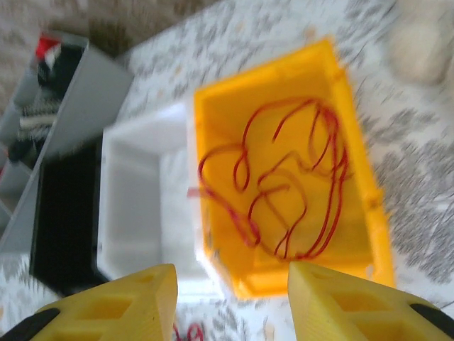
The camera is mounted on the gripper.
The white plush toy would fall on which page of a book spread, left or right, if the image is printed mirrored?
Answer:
Left
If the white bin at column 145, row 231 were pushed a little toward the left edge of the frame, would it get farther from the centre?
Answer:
Yes
